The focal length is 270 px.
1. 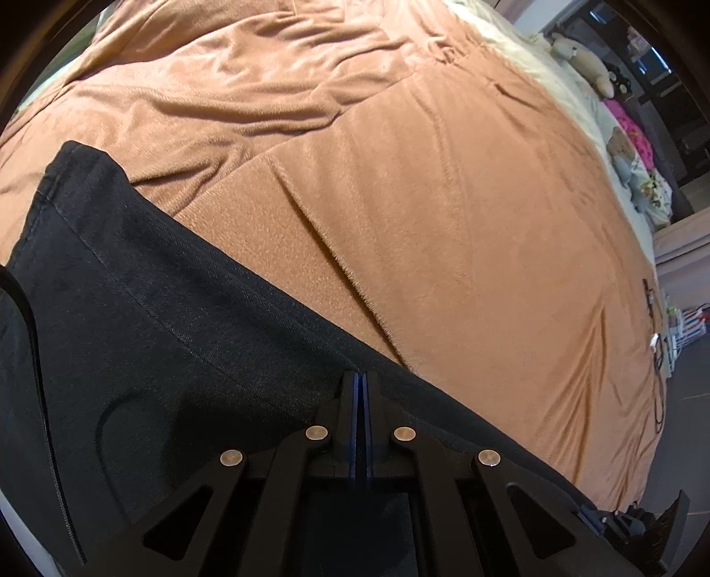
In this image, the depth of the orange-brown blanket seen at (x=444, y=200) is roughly 0.193m.
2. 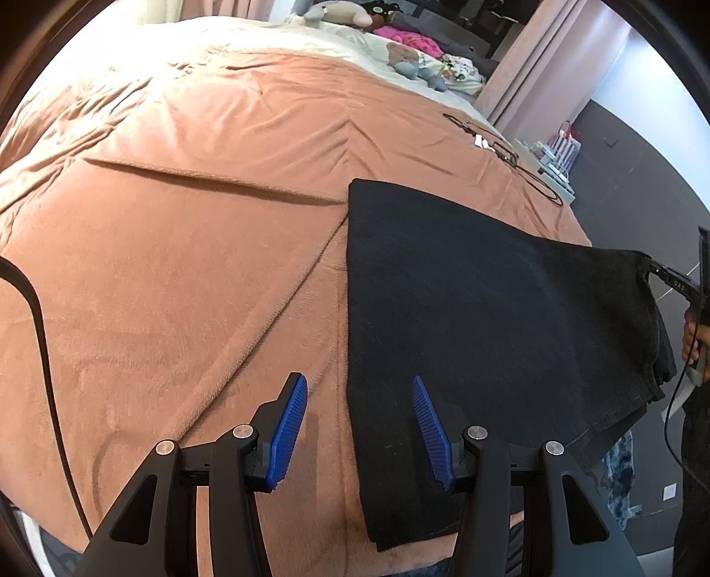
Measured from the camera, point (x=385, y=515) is 0.115m away.
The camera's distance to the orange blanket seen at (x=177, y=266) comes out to 0.158m.
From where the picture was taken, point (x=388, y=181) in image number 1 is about 0.180m away.
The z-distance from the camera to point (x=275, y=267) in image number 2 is 0.183m.
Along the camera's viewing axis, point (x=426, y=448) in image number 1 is 0.072m out.
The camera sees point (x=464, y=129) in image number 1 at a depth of 0.225m.
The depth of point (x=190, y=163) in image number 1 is 0.133m.
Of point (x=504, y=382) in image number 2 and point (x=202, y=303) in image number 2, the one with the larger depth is point (x=504, y=382) in image number 2.
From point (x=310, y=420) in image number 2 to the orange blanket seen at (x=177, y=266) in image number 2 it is 0.132m.
